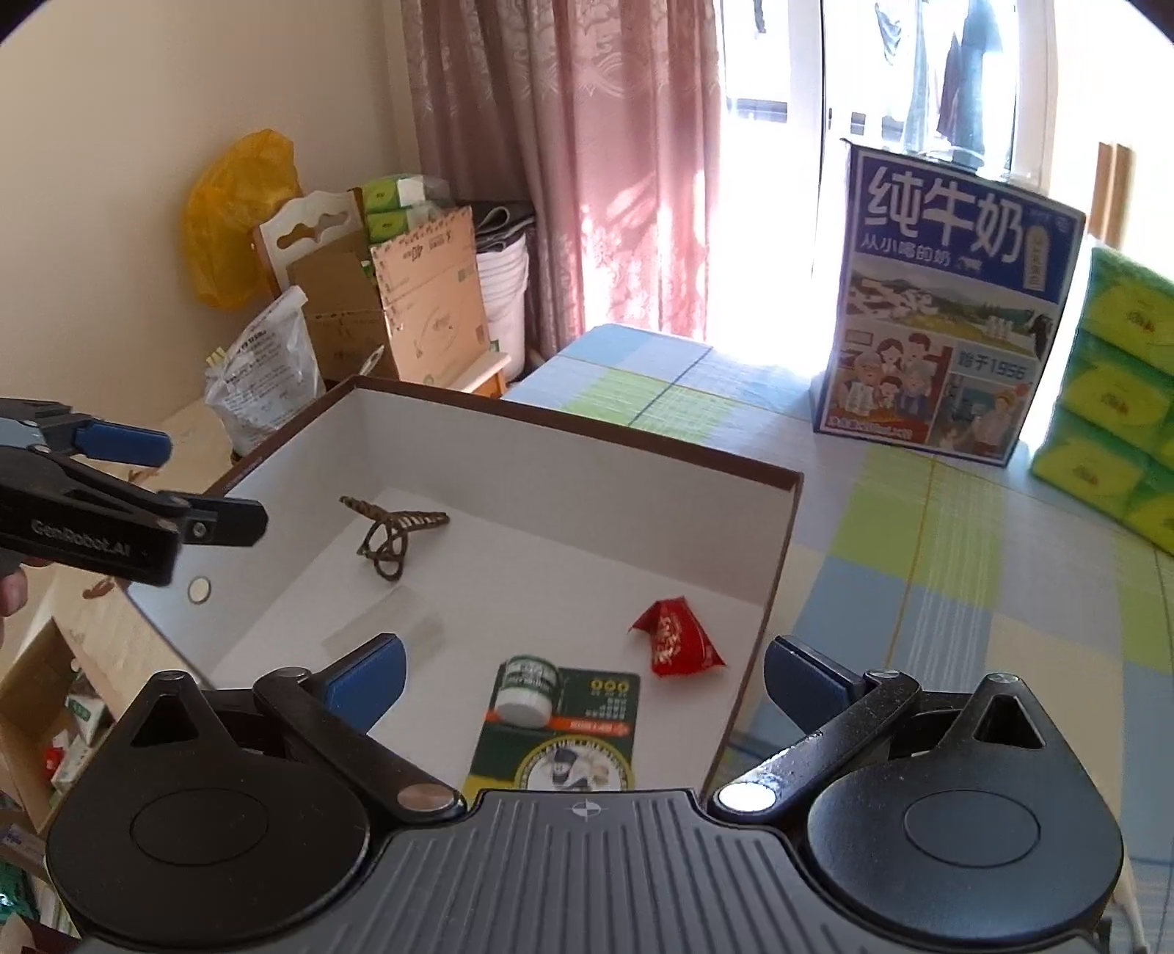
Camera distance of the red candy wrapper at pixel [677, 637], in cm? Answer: 30.8
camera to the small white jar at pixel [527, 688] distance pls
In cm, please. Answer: 29.1
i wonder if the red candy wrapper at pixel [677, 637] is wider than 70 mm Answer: Nope.
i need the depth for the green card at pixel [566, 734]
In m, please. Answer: 0.296
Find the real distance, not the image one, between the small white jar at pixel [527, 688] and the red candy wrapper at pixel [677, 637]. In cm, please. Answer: 9.1
